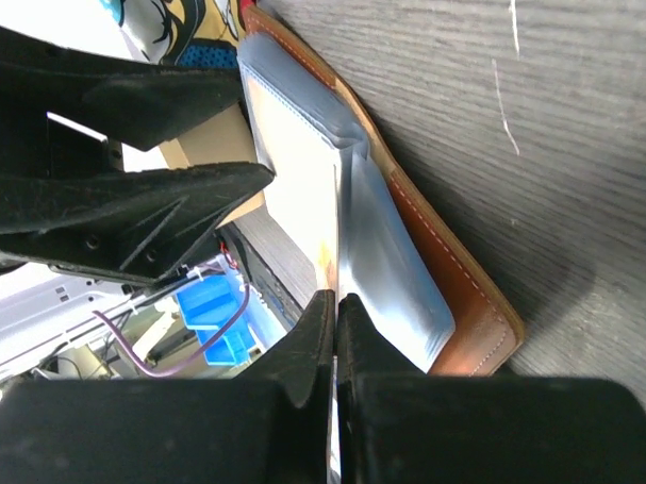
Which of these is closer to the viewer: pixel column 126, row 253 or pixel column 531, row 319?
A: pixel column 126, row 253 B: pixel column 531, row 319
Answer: B: pixel column 531, row 319
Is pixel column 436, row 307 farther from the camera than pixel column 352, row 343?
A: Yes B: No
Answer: A: Yes
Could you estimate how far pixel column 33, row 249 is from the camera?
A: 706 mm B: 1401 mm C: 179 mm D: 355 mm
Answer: C: 179 mm
